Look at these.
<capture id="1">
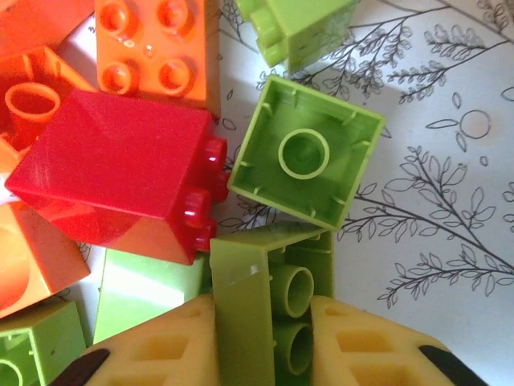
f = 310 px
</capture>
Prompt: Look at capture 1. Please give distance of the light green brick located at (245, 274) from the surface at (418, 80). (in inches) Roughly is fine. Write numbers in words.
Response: three inches

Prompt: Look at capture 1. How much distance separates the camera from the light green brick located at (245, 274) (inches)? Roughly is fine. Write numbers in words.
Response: three inches

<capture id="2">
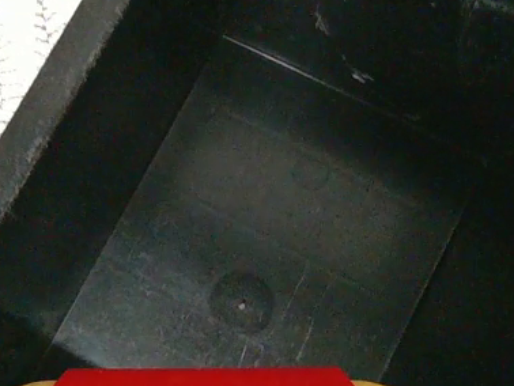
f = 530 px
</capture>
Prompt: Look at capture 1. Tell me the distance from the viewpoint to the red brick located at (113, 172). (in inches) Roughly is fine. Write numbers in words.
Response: three inches

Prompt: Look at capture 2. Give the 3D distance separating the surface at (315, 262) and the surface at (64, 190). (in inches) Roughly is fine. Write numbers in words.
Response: three inches

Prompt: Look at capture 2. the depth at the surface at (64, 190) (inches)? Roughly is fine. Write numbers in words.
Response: five inches

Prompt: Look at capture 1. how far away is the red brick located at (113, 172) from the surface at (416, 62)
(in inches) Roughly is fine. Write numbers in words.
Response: four inches

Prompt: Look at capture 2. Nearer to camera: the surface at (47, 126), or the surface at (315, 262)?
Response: the surface at (47, 126)

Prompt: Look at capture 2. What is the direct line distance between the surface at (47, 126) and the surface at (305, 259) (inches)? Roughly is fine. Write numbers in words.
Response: four inches

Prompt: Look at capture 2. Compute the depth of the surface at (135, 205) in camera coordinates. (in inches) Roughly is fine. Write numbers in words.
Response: seven inches

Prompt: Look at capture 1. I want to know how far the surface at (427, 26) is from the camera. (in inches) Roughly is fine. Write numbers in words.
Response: four inches

